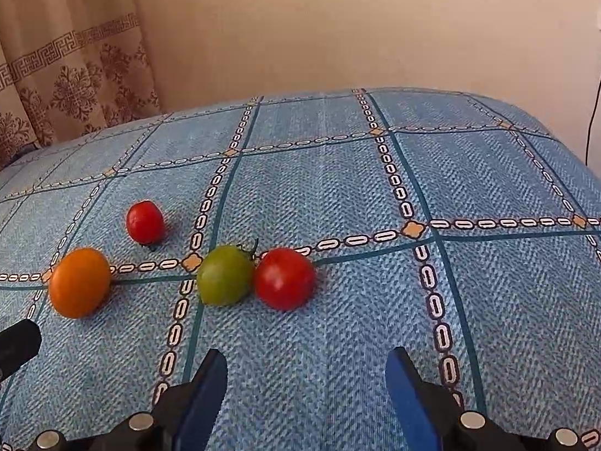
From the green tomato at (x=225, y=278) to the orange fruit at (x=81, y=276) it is 9 centimeters.
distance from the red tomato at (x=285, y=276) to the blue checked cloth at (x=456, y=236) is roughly 9 centimeters
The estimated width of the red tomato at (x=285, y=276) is 3 centimeters.
